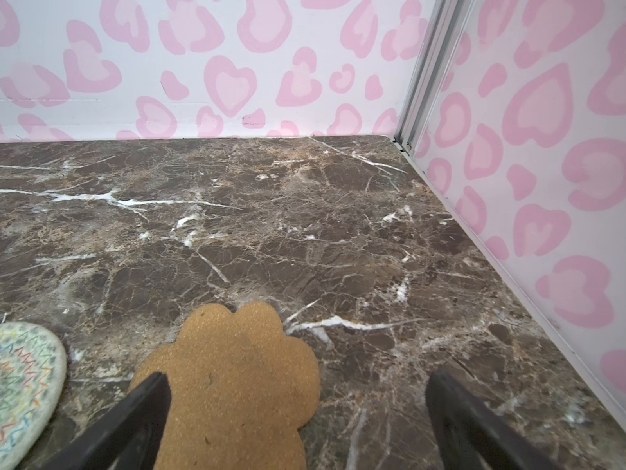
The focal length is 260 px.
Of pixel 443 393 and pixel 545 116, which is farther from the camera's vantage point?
pixel 545 116

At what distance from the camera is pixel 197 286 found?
21.2 centimetres

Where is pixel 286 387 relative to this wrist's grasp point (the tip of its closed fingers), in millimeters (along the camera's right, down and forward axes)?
(-10, 41, 74)

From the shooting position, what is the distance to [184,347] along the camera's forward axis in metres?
0.174

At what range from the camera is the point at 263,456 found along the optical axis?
14.4 cm

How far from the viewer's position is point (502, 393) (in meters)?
0.187

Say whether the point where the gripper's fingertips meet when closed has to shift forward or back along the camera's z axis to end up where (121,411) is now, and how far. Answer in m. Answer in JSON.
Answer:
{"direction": "back", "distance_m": 0.023}

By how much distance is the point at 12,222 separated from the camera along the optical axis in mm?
234

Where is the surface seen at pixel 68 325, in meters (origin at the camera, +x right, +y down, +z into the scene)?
(-0.176, 0.061, 0.178)

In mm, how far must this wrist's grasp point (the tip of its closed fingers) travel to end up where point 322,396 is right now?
93

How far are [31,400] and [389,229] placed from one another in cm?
30.0

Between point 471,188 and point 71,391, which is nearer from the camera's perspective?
point 71,391

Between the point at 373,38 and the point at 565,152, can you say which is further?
the point at 373,38

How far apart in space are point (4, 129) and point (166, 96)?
22.9cm

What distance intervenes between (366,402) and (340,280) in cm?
8.8

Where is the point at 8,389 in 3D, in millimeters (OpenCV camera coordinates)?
(-182, 86, 146)

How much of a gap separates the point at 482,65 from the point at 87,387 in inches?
19.61

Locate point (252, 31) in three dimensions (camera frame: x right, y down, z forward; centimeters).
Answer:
(-8.1, -25.0, 34.2)

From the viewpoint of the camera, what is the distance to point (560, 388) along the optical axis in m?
0.196

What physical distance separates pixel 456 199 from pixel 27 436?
0.480 m

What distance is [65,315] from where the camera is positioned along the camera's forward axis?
0.600 feet

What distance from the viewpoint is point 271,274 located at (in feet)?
0.753

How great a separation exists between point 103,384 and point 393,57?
488 millimetres

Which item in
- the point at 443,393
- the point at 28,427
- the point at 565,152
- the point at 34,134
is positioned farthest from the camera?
the point at 34,134

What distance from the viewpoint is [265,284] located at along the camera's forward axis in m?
0.222

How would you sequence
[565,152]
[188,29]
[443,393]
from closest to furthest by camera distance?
1. [443,393]
2. [565,152]
3. [188,29]

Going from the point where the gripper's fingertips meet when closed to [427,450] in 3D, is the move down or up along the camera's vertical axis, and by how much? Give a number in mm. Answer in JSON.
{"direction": "down", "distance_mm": 68}
